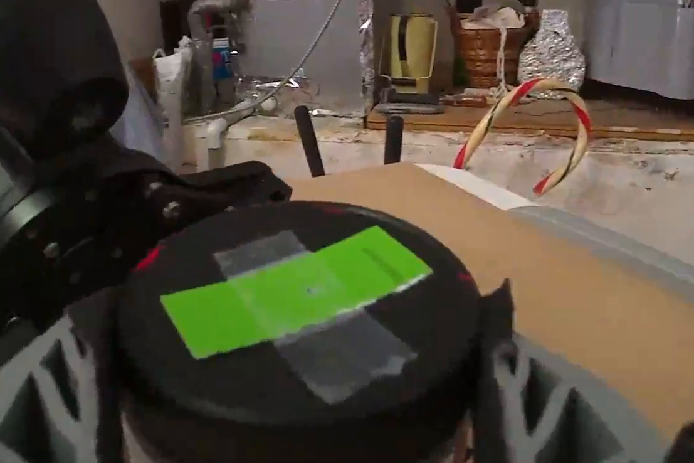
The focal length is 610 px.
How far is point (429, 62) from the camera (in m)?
1.47
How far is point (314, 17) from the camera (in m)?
1.44
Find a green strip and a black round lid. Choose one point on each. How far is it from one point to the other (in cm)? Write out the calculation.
Green strip: pixel (301, 292), depth ≈ 11.2 cm
Black round lid: pixel (262, 383), depth ≈ 9.4 cm
Difference across the image ≈ 1.2 cm
Depth difference = 11.2 − 9.4 = 1.8 cm
Straight-line distance = √(difference across the image² + depth difference²) = √(1.2² + 1.8²) = 2.2 cm
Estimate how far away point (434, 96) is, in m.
1.41
